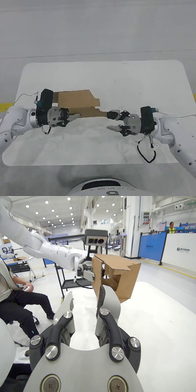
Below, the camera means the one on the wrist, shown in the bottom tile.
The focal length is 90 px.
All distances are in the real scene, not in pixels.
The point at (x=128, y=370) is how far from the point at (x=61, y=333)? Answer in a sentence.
Going straight from the point at (x=61, y=333) to the point at (x=128, y=370) covers 5 cm.
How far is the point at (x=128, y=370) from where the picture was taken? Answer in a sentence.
Measured from the camera, the point at (x=128, y=370) is 5 cm away.
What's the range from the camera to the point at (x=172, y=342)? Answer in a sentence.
In camera coordinates, the point at (x=172, y=342) has a depth of 29 cm.
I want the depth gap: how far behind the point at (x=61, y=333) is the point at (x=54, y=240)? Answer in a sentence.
Taking the point at (x=61, y=333) as the reference, the point at (x=54, y=240) is farther away by 112 cm.
